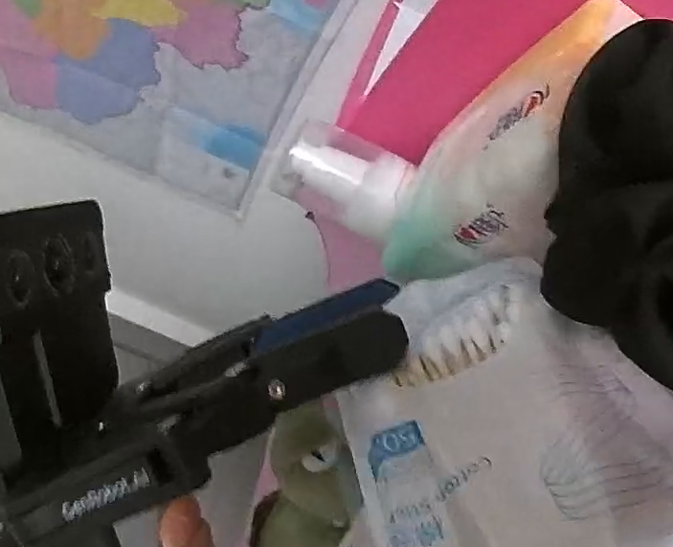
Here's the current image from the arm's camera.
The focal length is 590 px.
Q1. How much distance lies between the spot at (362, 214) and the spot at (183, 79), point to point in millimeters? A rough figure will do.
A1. Looks like 489 millimetres.

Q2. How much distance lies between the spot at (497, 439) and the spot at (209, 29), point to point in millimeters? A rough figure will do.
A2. Looks like 579 millimetres.

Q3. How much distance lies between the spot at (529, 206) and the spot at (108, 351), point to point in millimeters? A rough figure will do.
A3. Looks like 166 millimetres.

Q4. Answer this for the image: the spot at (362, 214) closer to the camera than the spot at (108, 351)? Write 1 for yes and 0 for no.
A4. 0

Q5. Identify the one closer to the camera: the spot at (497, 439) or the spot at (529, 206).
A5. It looks like the spot at (497, 439) is nearer.

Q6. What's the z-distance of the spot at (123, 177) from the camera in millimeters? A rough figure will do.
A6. I'd say 962 millimetres.

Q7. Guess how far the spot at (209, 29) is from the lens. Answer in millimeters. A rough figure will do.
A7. Its depth is about 586 millimetres.

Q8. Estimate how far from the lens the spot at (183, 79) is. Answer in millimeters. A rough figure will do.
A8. Its depth is about 680 millimetres.

